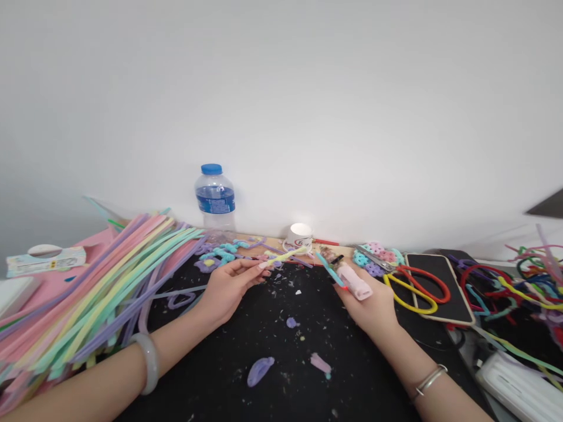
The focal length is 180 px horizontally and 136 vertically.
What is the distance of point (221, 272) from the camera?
0.963ft

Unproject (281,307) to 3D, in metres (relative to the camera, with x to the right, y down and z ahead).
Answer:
(0.001, 0.212, 0.307)

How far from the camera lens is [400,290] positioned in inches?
13.77

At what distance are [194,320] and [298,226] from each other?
0.837ft

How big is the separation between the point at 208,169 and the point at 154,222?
211 mm

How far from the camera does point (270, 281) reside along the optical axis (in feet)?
1.14

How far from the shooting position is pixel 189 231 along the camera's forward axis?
0.43 m

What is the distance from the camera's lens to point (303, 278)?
0.36 m

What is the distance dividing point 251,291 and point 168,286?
142mm

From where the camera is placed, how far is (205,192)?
1.231ft

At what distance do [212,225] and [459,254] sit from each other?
572 millimetres

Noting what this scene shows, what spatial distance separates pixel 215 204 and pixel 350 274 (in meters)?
0.26

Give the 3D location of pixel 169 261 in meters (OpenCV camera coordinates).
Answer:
(-0.211, 0.128, 0.370)

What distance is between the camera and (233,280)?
10.91 inches

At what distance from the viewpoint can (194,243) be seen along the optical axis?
1.372ft

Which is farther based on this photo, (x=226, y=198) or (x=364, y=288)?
(x=226, y=198)

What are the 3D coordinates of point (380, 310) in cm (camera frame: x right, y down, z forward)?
(13.4, 17.8, 23.8)

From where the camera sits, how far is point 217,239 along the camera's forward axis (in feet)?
1.45

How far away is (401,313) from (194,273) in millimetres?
385
